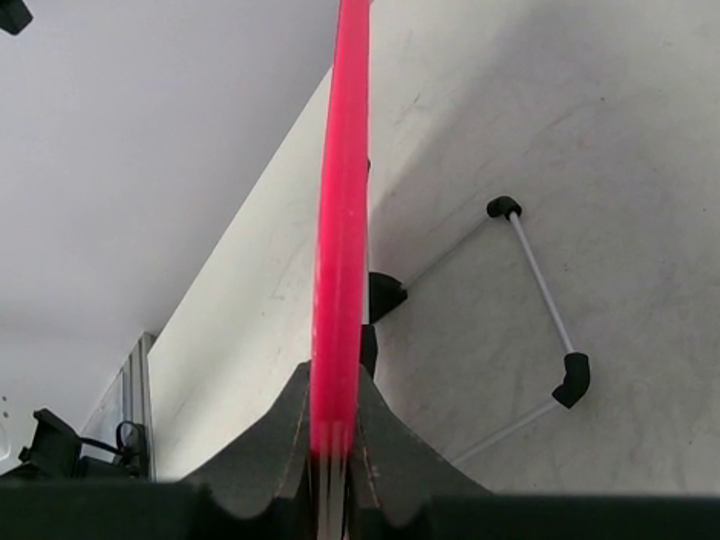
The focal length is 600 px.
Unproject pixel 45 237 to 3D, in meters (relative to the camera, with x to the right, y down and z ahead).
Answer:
(-0.427, -0.044, 0.795)

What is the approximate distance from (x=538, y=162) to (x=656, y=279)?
0.410 ft

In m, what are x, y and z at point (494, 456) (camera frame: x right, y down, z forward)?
(0.068, 0.095, 0.300)

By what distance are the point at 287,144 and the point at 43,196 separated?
0.328m

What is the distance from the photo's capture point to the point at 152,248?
0.848 metres

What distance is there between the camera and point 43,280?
0.817 metres

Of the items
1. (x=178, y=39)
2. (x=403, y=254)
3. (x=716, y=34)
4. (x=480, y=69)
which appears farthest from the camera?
(x=178, y=39)

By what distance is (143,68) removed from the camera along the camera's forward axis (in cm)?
74.8

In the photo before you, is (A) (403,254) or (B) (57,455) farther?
(B) (57,455)

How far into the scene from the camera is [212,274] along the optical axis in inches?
30.60

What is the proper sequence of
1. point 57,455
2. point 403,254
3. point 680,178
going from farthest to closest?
point 57,455
point 403,254
point 680,178

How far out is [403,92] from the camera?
57.3 cm

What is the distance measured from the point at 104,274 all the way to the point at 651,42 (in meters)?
0.736

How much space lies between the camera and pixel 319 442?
0.091 m

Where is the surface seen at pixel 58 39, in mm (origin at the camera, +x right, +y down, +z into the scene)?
(-356, -273, 706)

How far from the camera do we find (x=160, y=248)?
2.793 feet

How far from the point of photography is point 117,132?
0.769m

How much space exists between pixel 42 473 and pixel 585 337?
1.727 ft

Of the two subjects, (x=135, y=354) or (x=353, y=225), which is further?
(x=135, y=354)

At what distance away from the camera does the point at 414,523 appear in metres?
0.037

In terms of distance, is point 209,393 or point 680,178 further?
point 209,393

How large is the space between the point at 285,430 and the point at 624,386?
213 millimetres

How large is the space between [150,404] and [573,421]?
0.603m
